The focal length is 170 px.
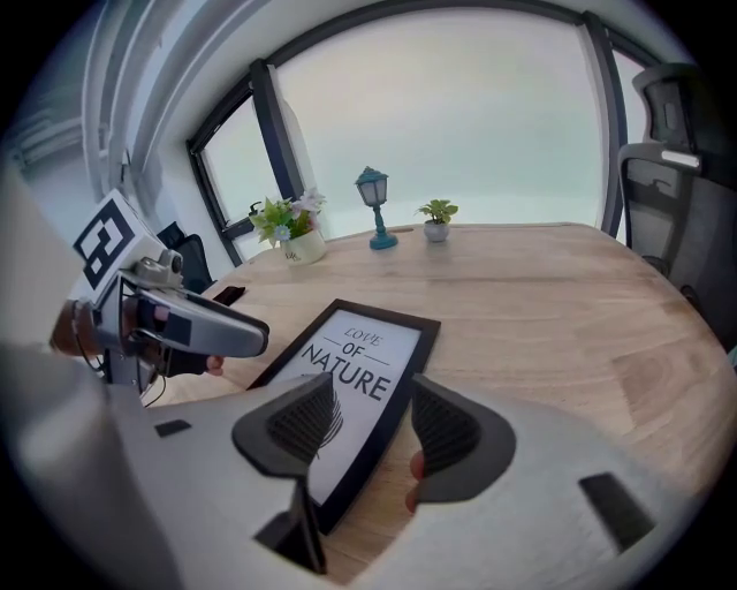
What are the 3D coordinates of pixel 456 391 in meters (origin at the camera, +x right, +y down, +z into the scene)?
(0.041, 0.048, 0.072)

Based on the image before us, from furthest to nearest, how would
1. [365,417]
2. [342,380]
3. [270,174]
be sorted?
[270,174] → [342,380] → [365,417]

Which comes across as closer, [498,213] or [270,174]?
[498,213]

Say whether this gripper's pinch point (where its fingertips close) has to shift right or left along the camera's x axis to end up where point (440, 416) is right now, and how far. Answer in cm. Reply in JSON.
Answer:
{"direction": "right", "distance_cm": 4.0}

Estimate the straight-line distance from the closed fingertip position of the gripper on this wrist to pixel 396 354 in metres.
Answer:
0.067

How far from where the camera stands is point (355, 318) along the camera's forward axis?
220 mm

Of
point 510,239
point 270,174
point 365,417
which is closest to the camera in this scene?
point 365,417

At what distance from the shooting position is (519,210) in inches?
24.54

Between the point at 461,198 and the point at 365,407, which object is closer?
the point at 365,407

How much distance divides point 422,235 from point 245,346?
0.439 m

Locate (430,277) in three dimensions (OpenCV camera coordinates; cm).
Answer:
(9.6, -2.4, 27.4)

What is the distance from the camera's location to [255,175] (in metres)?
0.880

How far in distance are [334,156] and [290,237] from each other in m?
0.637

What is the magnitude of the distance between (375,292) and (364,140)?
2.642 ft

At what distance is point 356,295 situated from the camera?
0.277 meters

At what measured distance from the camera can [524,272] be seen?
0.740 ft

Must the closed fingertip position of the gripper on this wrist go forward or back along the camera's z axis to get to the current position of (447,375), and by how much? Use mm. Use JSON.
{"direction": "forward", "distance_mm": 34}

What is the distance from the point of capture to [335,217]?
37.18 inches

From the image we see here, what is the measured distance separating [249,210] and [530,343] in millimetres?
1554

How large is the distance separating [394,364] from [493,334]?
4.37 inches

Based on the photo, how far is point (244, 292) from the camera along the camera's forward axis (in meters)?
0.408

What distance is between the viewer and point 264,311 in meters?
0.301

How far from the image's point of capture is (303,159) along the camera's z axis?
0.773m

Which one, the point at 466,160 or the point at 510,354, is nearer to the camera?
the point at 510,354

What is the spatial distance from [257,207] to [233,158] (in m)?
0.410

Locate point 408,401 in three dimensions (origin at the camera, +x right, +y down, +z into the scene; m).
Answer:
(0.029, 0.088, 0.123)

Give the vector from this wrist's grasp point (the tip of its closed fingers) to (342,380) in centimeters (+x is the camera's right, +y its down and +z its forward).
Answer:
(-2.0, 3.1, 4.5)
